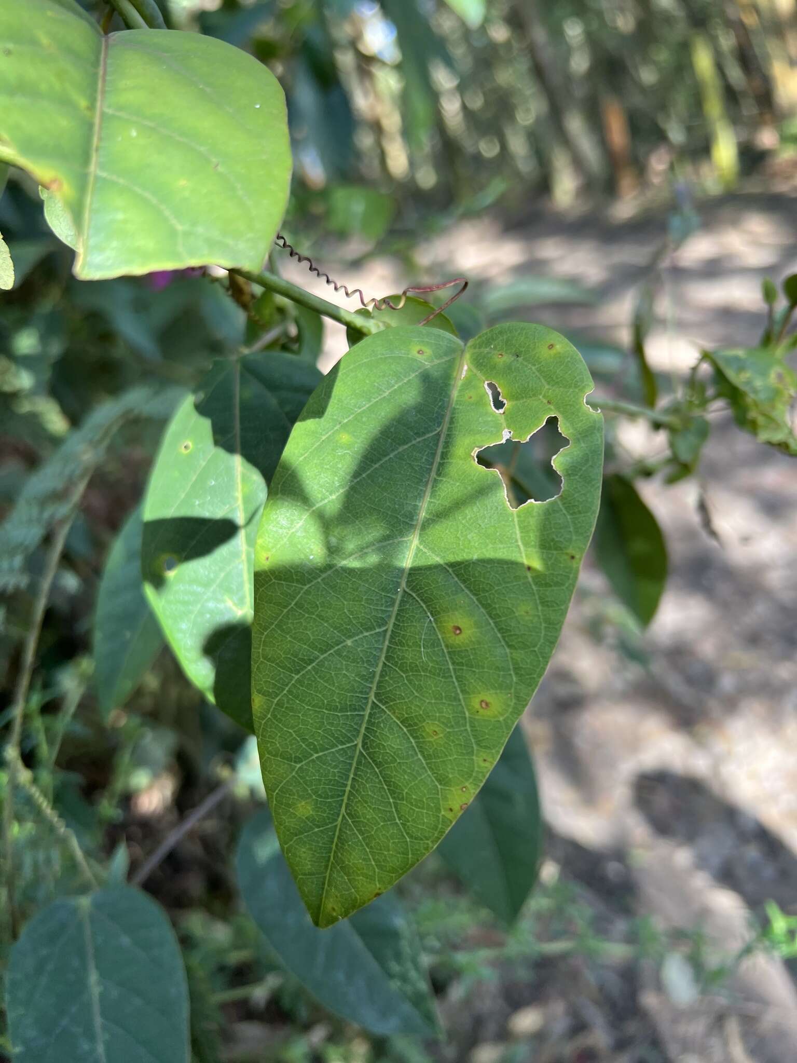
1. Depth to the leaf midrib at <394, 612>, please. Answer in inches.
Approx. 6.2 inches.
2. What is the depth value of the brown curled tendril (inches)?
Approx. 7.4 inches.
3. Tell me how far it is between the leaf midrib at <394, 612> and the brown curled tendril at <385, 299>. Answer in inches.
Approx. 2.2 inches.
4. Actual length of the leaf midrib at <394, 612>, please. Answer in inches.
Approx. 3.3 inches.
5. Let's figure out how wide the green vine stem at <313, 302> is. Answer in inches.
Approx. 0.1 inches.
